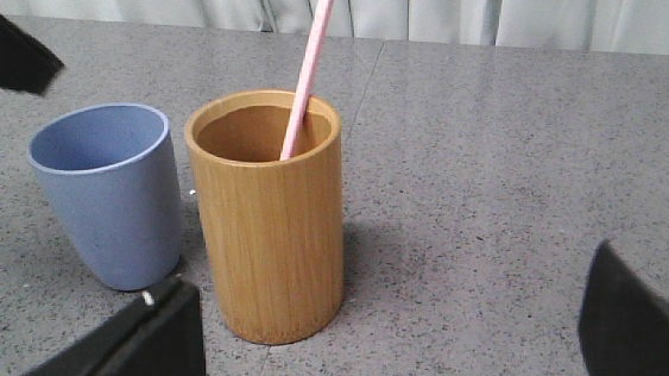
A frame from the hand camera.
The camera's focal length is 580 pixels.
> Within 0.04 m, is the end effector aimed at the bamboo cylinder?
No.
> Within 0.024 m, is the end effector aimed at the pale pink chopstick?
No.
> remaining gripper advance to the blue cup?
0.203 m.
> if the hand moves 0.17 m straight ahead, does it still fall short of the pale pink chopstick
Yes.
